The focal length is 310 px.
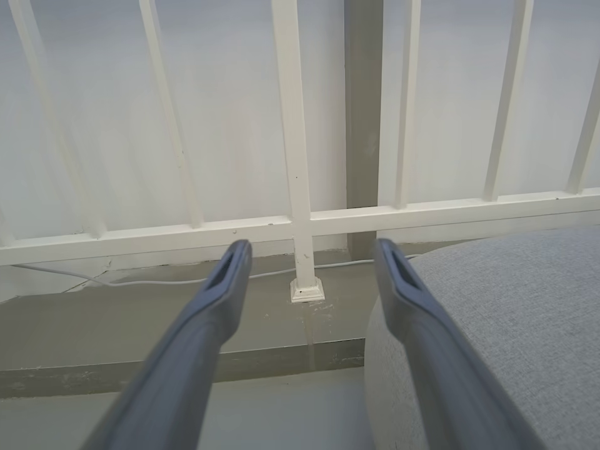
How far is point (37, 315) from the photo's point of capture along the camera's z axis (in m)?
0.683

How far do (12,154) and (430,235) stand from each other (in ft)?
3.666

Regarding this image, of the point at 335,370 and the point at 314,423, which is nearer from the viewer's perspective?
the point at 314,423

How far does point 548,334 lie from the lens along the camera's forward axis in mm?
202

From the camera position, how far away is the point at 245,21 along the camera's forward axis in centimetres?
66.8

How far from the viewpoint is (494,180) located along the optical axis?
594 millimetres

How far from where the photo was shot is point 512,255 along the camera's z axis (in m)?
0.281

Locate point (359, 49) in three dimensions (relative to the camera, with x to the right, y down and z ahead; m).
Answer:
(0.130, -0.381, 0.653)

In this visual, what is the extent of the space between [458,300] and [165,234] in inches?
20.53

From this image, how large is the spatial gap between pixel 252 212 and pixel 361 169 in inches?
12.62

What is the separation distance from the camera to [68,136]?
0.517 meters

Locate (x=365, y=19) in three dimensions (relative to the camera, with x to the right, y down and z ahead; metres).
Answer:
(0.139, -0.434, 0.630)

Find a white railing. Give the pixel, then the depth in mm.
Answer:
(301, 219), 601 mm

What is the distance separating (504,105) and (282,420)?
67.8cm

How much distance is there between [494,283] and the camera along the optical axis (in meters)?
0.256

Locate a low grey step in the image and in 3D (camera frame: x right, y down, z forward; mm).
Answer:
[89,350], at (-406, 241, 577)

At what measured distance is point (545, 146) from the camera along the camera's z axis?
2.744 feet

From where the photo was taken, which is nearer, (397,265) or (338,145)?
(397,265)

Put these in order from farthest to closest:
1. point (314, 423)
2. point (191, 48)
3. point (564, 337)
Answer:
1. point (191, 48)
2. point (314, 423)
3. point (564, 337)

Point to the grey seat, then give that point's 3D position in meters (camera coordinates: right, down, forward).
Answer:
(558, 324), at (0.179, 0.069, 0.205)
